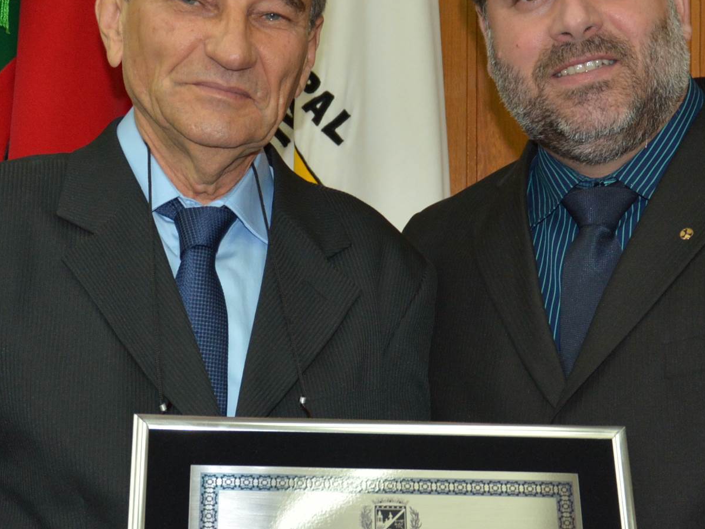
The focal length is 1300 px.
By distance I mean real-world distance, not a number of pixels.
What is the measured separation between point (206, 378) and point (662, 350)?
2.19 feet

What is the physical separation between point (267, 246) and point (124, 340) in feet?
1.07

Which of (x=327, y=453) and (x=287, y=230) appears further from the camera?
(x=287, y=230)

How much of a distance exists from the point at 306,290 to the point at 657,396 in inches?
21.9

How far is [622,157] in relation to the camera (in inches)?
87.4

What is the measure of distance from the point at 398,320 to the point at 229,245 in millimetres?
297

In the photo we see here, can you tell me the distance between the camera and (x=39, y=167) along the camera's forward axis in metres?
2.03

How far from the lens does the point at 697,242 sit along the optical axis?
6.46 ft

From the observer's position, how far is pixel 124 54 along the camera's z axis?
2142 mm

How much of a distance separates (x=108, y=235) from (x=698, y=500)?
944 mm

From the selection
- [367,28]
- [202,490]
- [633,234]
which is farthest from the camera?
[367,28]

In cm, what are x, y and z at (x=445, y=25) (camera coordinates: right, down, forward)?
(25, -64, 352)

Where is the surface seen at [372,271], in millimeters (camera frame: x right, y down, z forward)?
(34, 12, 2129)

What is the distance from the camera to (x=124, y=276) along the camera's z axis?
190 cm

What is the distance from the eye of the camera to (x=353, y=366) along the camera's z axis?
6.57ft

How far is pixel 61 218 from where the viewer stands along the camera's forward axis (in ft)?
6.40

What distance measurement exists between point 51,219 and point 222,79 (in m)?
0.33

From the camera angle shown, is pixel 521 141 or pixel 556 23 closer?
pixel 556 23

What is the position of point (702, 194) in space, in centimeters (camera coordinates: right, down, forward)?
(55, -11, 202)

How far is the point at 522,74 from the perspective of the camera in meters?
2.25

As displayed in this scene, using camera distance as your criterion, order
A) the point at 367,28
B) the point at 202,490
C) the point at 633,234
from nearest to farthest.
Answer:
the point at 202,490 → the point at 633,234 → the point at 367,28

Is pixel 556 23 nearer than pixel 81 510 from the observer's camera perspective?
No

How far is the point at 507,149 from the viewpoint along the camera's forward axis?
349 cm
